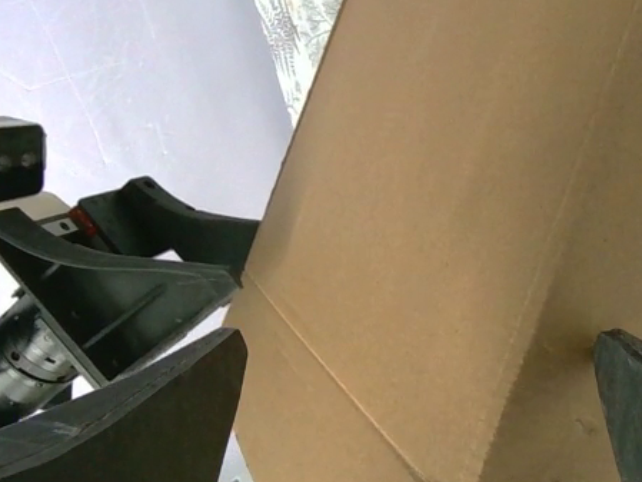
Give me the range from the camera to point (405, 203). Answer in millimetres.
200 mm
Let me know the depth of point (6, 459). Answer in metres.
0.074 m
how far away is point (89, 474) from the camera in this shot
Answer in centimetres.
8.6 cm
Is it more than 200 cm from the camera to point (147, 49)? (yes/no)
No
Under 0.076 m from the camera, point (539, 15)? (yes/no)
No
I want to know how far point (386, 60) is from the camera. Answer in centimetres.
25.4 cm
